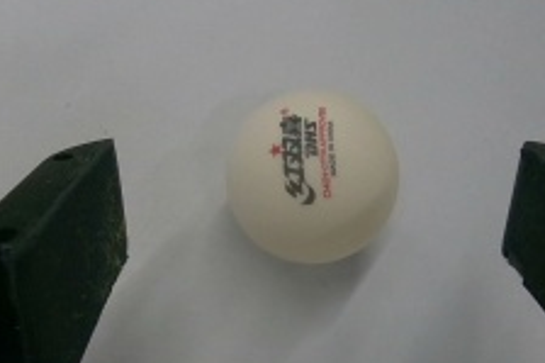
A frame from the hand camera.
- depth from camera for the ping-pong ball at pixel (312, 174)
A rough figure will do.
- 10 cm
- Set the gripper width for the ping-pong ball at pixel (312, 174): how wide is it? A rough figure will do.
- 4 cm
